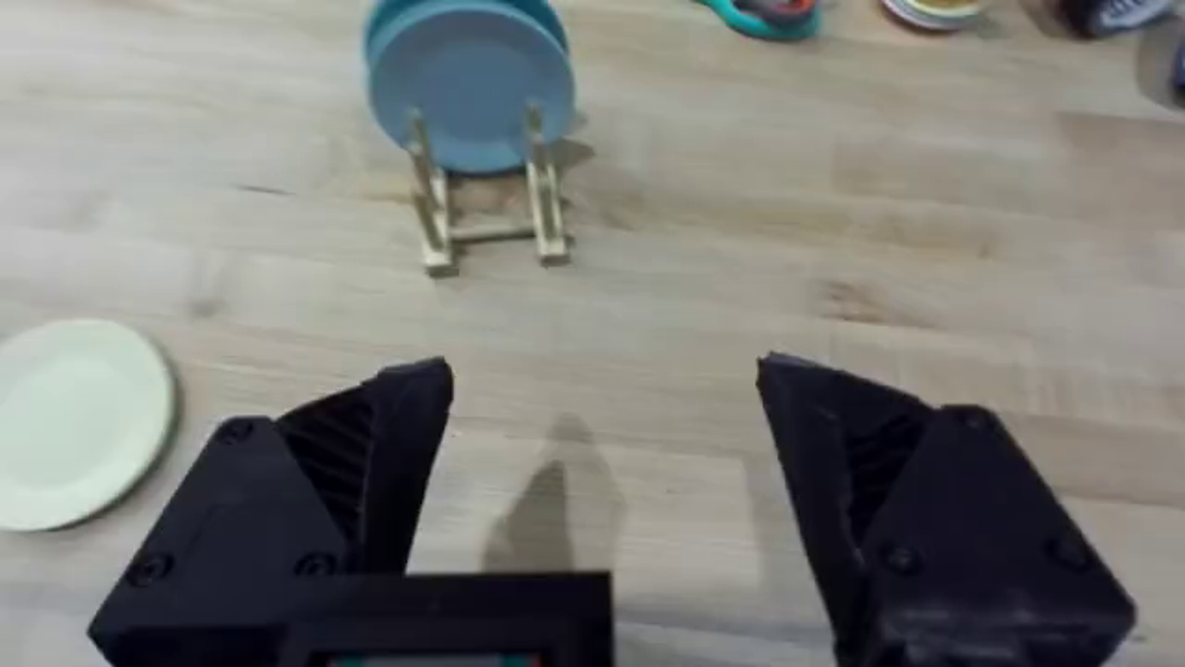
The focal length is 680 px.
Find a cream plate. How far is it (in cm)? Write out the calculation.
Location: (74, 425)
Edges: (89, 319), (89, 517)
Size in pixels = 517 - 319 = 198 px
Physical size: about 11.2 cm
Distance = focal length * physical size / size in pixels = 680 * 11.2 / 198 = 38.5 cm
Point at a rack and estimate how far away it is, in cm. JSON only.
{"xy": [486, 210], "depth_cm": 42.6}
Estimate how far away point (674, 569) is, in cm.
35.1
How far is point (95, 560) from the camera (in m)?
0.34
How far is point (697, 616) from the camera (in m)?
0.34
